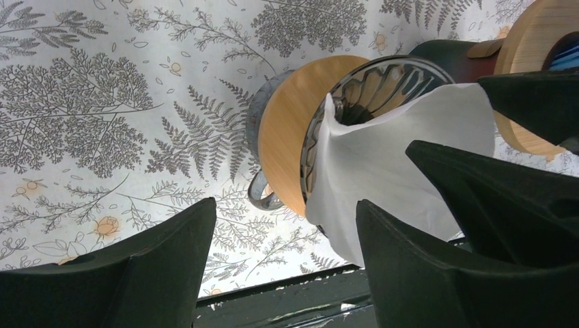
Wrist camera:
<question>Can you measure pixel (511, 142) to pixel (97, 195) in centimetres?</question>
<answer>34.9cm</answer>
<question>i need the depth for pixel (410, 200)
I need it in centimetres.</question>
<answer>17.0cm</answer>
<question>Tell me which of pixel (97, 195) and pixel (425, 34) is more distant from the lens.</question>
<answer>pixel (425, 34)</answer>
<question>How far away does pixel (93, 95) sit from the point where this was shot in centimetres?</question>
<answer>24.5cm</answer>
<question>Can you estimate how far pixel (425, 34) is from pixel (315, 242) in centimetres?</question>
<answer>27.1cm</answer>
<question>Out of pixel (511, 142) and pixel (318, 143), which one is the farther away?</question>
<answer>pixel (511, 142)</answer>
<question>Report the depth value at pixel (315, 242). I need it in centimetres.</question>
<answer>35.2cm</answer>
